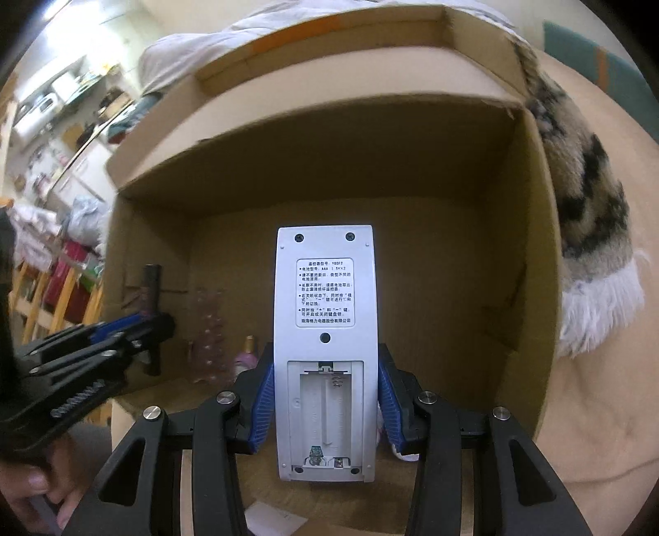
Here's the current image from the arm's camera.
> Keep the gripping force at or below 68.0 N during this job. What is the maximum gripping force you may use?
68.0 N
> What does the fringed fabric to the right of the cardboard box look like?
It has dark, blotchy markings on a cream and tan background, with a pale fringe along its edge.
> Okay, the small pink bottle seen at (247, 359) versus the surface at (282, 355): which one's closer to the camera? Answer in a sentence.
Of the surface at (282, 355) and the small pink bottle seen at (247, 359), the one nearer the lens is the surface at (282, 355).
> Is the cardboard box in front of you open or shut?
Open at the top
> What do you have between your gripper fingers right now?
I am holding a white remote with its back facing the camera.
